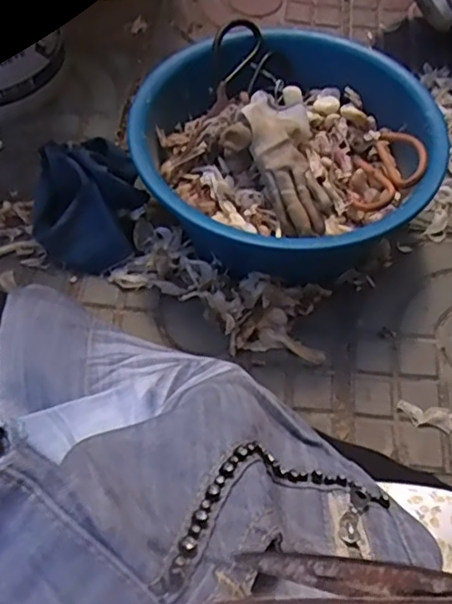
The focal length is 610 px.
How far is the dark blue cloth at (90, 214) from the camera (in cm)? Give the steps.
Edge pixels: (90, 138), (90, 274)
Actual span ≈ 15.7 cm
Span in the image = 274 - 138 = 136 px
Depth = focal length · actual span / span in the image = 610 · 15.7 / 136 = 70.4 cm
